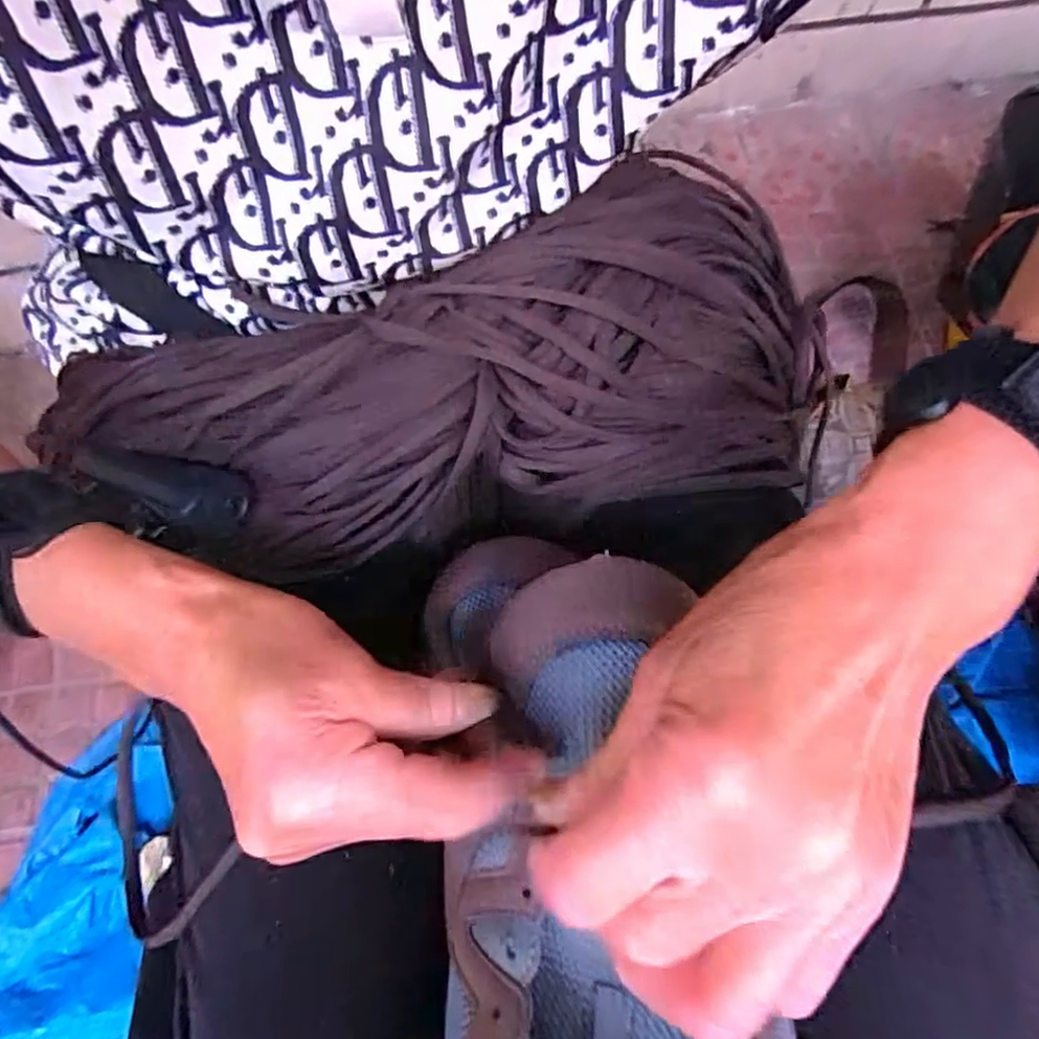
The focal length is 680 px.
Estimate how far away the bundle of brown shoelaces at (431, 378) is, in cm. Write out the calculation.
Opposite edges: (48, 466), (755, 202)
True size ≈ 31.5 cm
Size in pixels = √((755 - 48)² + (466 - 202)²) = 755 px
Depth = focal length · true size / size in pixels = 680 · 31.5 / 755 = 28.4 cm
